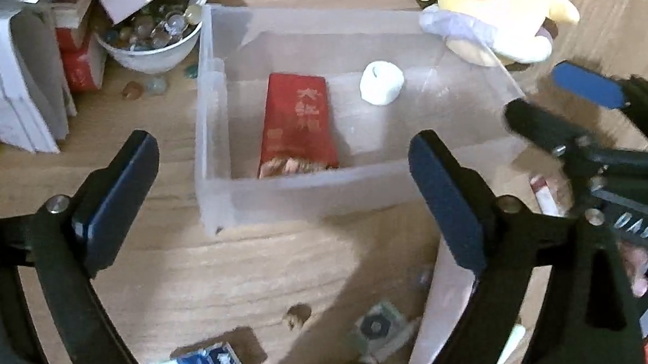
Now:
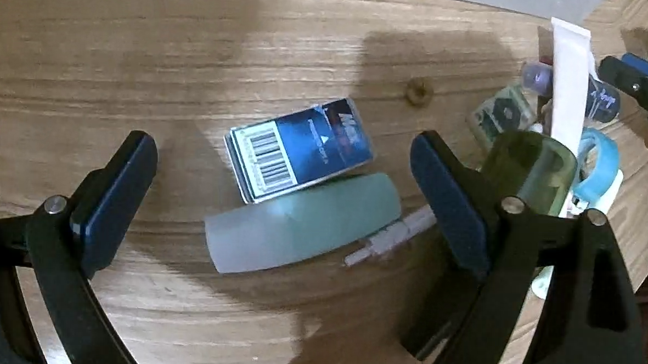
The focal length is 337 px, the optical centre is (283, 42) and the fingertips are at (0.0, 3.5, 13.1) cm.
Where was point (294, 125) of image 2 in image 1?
[188, 363]
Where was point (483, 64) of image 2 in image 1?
[364, 276]
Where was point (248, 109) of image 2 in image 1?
[164, 340]
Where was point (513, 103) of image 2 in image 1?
[383, 316]
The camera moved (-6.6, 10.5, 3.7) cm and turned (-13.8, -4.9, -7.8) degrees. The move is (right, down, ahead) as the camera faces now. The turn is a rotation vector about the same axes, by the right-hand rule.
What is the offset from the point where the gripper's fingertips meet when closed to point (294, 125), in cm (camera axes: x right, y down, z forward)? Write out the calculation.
Same point in image 1: (188, 363)
Lens distortion: too large to triangulate
Depth: about 11.9 cm
Right of the camera = (x - centre x) * depth / focal length = (294 - 283) * 11.9 / 337 = 0.4 cm
Down from the camera = (y - centre y) * depth / focal length = (125 - 42) * 11.9 / 337 = 2.9 cm
Offset = (right, down, depth) - fingertips = (0.4, 2.9, 11.9) - (0.0, 3.5, 13.1) = (0.4, -0.6, -1.2) cm
Between the fingers? yes
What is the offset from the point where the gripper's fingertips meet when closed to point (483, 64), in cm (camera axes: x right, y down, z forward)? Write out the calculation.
Same point in image 1: (364, 276)
Lens distortion: too large to triangulate
Depth: about 17.6 cm
Right of the camera: about 12.0 cm
Down from the camera: about 1.3 cm
Offset = (right, down, depth) - fingertips = (12.0, 1.3, 17.6) - (0.0, 3.5, 13.1) = (12.0, -2.2, 4.5) cm
Between the fingers? no
